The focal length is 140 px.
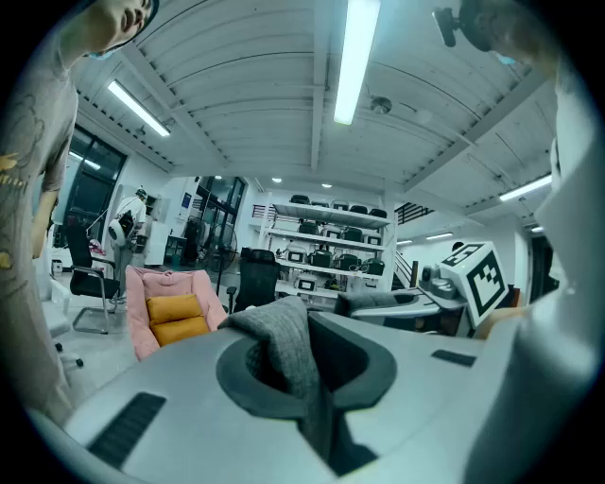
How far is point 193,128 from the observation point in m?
1.583

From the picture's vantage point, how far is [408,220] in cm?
492.3

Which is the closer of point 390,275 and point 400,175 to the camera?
point 390,275

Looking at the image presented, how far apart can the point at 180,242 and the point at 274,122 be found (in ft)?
13.958

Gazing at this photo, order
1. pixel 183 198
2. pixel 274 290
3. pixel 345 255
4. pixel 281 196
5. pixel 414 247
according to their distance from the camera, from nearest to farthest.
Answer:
pixel 274 290 → pixel 345 255 → pixel 183 198 → pixel 414 247 → pixel 281 196

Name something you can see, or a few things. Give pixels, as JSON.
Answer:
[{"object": "grey strap", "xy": [283, 345]}]

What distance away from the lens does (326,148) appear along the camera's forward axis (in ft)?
6.934

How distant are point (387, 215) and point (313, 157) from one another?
1.584 m

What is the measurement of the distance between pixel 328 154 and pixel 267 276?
2.220m

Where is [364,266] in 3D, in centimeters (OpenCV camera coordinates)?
(95.1, 38.1, 207.3)

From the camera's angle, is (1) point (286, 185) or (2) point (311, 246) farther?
(1) point (286, 185)

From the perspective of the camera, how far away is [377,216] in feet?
7.346

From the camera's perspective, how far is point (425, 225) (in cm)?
421.0

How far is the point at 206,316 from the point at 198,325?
114 mm

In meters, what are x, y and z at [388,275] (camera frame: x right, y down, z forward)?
(1.352, 0.536, 2.001)

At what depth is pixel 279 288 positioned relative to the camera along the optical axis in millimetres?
1932

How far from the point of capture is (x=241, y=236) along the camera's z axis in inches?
272.15

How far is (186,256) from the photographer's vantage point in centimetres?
386.6
